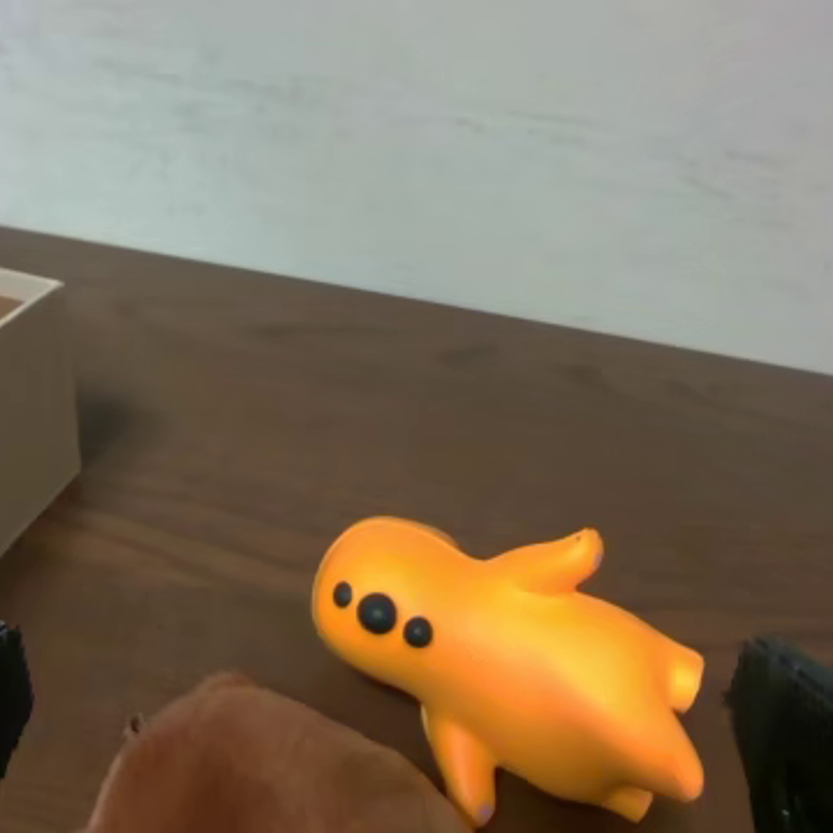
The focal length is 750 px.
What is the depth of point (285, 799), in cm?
18.6
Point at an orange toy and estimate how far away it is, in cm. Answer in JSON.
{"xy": [547, 679], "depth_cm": 23.6}
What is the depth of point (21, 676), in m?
0.100
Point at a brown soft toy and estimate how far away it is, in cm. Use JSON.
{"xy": [237, 764], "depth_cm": 19.2}
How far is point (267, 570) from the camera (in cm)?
34.2
